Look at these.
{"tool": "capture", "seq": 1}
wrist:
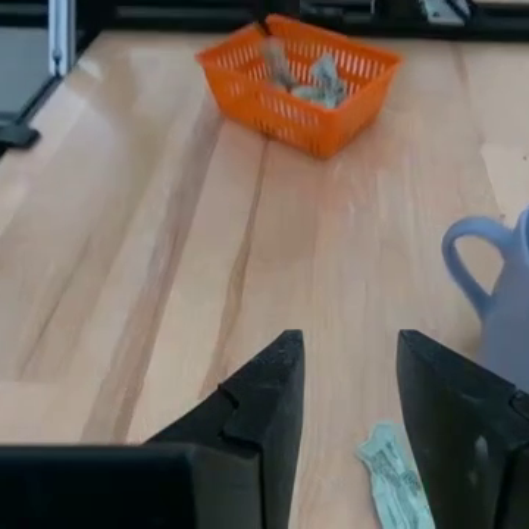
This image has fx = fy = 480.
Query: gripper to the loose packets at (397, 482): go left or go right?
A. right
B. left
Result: A
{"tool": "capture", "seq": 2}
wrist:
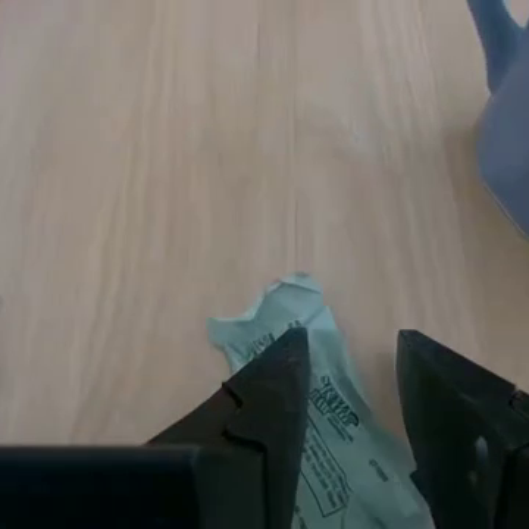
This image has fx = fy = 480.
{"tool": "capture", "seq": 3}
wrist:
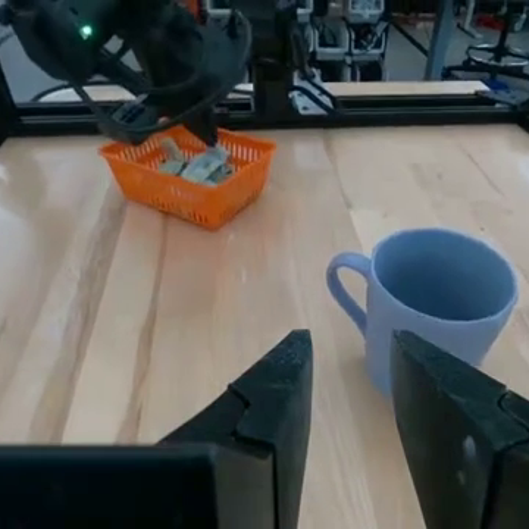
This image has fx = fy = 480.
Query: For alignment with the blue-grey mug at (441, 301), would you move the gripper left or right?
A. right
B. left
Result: A
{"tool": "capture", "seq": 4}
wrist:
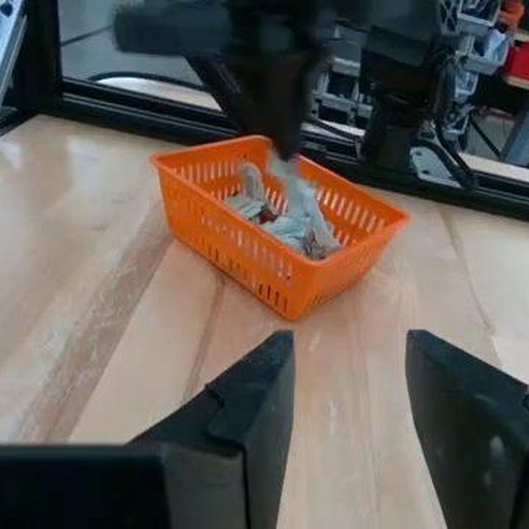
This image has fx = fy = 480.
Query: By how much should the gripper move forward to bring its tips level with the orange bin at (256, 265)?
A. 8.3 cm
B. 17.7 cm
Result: B
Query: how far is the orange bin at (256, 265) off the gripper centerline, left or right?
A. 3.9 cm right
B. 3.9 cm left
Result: B
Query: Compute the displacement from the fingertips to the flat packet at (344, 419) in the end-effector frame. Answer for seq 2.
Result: 0.2 cm left; 0.8 cm down; 1.5 cm back.
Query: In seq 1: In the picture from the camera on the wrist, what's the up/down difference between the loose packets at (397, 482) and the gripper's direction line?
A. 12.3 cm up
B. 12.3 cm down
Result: B
